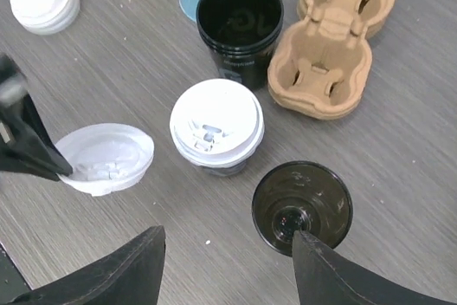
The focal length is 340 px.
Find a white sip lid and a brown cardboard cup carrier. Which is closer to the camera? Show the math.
White sip lid: pixel (109, 156), depth ≈ 31.7 cm
Brown cardboard cup carrier: pixel (319, 68), depth ≈ 41.1 cm
Depths: 31.7 < 41.1
Closer to the camera: white sip lid
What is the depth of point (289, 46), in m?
0.38
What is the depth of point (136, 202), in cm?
40.7
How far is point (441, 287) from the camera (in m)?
0.36
